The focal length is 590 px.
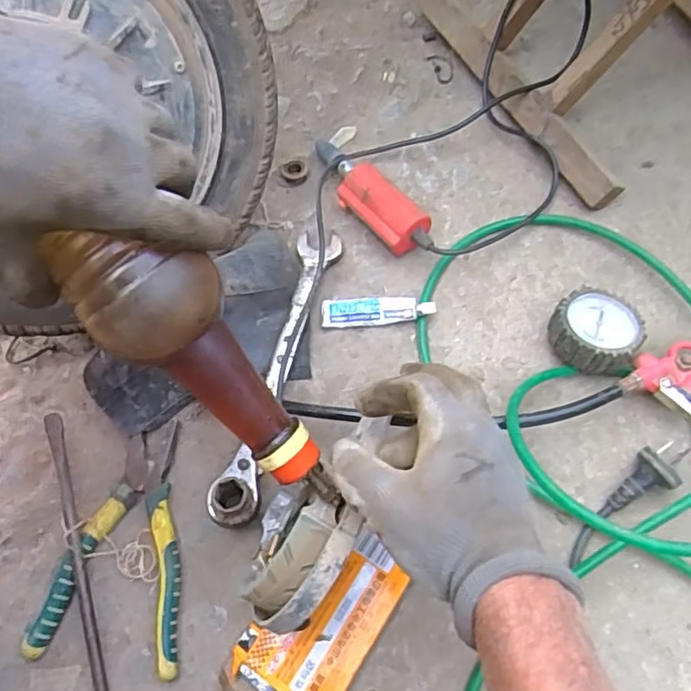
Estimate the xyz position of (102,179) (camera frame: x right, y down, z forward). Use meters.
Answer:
(-0.102, -0.070, 0.248)

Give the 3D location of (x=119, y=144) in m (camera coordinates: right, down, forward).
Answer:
(-0.096, -0.086, 0.254)

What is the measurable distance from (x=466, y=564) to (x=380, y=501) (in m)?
0.049

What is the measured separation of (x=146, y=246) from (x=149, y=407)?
230mm

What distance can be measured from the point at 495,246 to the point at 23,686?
526mm

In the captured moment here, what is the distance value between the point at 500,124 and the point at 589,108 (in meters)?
0.105

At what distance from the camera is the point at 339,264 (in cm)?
56.0

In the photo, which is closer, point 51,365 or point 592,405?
point 592,405

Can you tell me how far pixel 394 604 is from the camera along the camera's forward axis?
17.12 inches

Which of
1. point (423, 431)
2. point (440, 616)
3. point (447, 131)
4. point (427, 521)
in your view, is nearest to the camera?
point (427, 521)

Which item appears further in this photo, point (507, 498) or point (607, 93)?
point (607, 93)

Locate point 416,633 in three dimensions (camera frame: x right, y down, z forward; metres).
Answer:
(0.052, 0.213, 0.441)

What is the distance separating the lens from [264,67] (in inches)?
18.45

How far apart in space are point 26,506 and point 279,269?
28.6cm

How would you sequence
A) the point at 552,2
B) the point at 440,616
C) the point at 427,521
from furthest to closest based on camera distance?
the point at 552,2 → the point at 440,616 → the point at 427,521

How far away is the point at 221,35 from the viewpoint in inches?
17.52

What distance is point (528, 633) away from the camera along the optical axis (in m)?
0.243

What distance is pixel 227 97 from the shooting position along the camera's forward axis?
1.541 feet

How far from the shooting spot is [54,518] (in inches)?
18.94

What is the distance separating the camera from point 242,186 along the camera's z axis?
502 millimetres

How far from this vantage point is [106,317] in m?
0.292

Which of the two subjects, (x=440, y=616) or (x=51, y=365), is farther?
(x=51, y=365)

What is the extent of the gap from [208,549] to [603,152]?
540 millimetres
